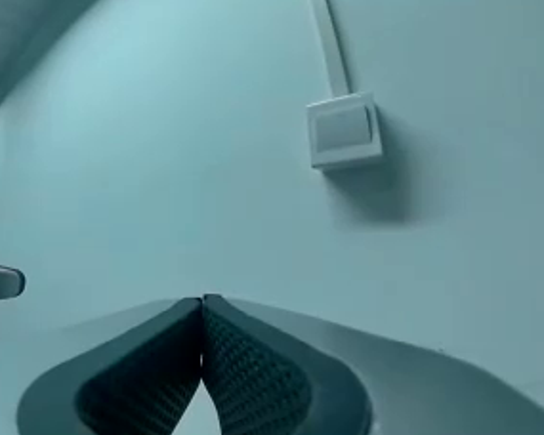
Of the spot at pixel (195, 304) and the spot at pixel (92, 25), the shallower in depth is the spot at pixel (195, 304).
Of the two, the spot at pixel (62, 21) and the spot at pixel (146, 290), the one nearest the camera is the spot at pixel (146, 290).
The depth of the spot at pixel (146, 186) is 0.557m.
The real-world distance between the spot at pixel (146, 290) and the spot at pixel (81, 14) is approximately 1.235m.
